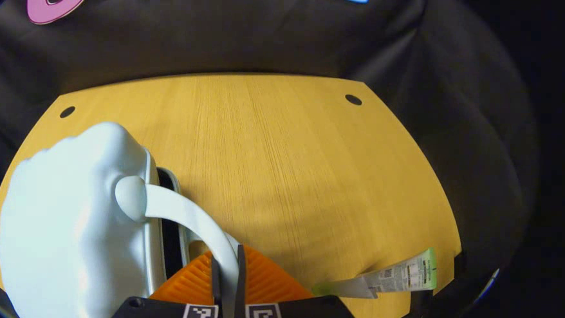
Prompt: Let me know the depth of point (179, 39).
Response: 15.8 in.

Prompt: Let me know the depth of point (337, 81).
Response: 25.3 in.

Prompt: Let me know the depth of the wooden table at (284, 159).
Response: 14.6 in.

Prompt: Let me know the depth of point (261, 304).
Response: 2.7 in.

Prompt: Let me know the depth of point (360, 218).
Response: 12.9 in.

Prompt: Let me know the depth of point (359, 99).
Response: 23.3 in.

